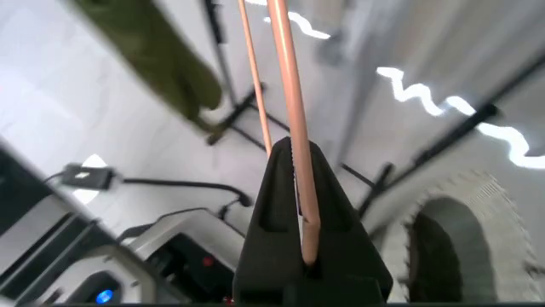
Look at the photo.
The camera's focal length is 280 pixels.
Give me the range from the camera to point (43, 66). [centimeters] 146.0
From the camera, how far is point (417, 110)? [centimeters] 135.3
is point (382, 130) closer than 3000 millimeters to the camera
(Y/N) Y
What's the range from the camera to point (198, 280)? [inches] 35.6
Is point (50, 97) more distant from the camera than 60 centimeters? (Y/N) Y
